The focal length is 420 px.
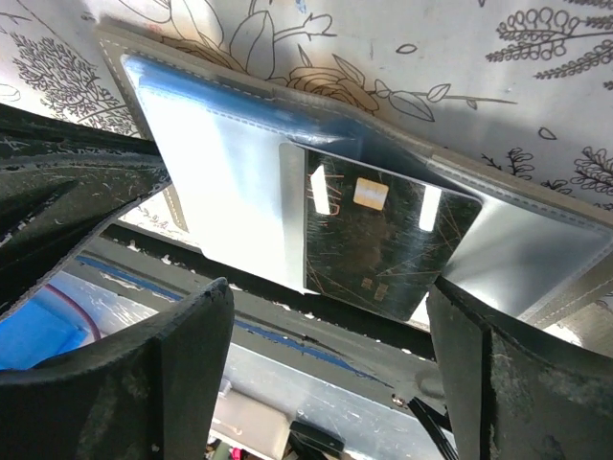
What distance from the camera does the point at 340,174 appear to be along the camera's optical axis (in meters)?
0.113

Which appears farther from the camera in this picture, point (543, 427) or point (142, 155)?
point (142, 155)

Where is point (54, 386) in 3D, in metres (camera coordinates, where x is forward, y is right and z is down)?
(0.058, -0.034, 0.021)

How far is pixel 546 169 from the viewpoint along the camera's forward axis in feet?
0.311

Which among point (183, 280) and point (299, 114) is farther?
point (183, 280)

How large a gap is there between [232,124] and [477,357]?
3.45 inches

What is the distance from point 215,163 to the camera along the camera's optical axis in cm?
13.2

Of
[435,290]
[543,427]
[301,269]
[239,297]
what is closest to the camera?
[543,427]

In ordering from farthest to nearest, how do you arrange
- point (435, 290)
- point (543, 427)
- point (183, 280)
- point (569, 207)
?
1. point (183, 280)
2. point (435, 290)
3. point (569, 207)
4. point (543, 427)

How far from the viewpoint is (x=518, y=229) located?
0.102 metres

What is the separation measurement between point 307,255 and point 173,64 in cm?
7.7

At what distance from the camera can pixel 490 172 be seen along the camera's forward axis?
99 millimetres

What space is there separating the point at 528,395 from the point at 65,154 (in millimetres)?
131

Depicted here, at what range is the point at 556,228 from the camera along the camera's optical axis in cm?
9.6

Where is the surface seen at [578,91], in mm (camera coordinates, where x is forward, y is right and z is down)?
(78, 54, -27)

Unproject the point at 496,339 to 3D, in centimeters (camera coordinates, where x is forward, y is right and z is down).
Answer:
(8.7, 4.1, 2.4)

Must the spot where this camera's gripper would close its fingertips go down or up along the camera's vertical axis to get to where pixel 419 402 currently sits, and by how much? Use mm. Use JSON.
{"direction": "down", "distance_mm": 86}

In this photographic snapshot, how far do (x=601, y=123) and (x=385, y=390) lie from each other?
240 millimetres

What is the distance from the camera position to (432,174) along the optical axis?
104mm

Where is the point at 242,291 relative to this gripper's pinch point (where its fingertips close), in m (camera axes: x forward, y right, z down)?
(0.104, -0.047, 0.017)

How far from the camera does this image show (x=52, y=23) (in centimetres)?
13.2

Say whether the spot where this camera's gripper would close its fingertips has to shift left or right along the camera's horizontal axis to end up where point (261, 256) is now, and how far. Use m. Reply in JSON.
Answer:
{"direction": "left", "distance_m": 0.027}

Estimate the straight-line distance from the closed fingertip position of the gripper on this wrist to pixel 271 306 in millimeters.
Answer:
111

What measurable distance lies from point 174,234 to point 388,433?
310 mm

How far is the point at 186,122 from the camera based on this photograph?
122mm

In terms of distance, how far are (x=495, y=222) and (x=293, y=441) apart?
61.9 centimetres

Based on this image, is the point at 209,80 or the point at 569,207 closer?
the point at 569,207
